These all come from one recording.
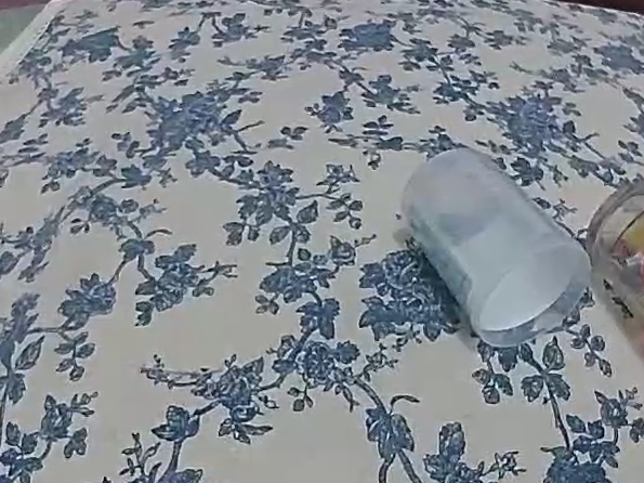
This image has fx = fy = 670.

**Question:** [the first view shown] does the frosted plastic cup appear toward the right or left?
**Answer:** right

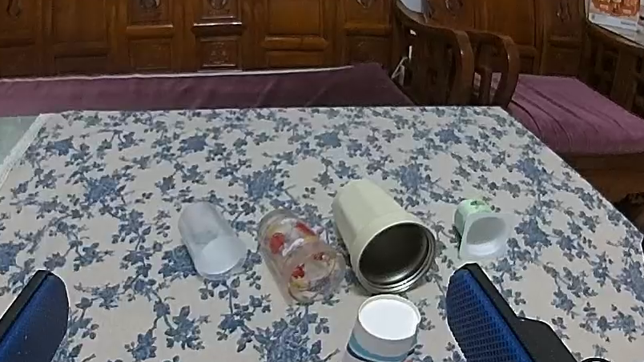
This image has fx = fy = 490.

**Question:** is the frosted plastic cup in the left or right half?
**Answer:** left

